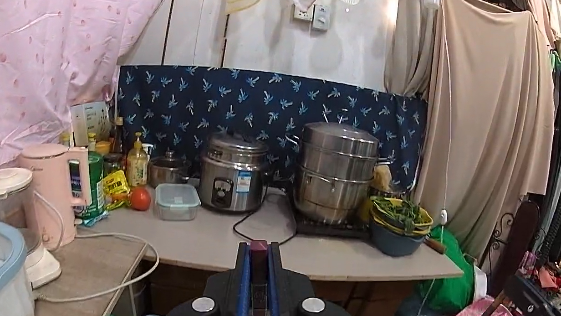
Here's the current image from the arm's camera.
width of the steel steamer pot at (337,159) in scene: 26.0 cm
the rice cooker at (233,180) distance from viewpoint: 95.4 cm
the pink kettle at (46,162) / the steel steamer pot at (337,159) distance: 82.1 cm
